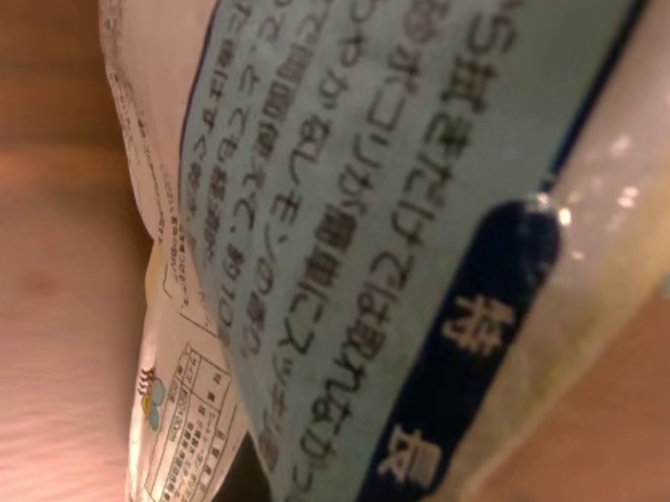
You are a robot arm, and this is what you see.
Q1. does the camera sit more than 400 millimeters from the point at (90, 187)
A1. no

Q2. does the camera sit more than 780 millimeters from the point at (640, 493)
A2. no

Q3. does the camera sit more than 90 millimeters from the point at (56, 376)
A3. yes

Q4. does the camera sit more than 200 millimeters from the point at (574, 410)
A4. yes

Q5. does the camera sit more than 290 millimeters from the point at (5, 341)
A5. no

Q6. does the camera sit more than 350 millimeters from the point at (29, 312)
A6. no

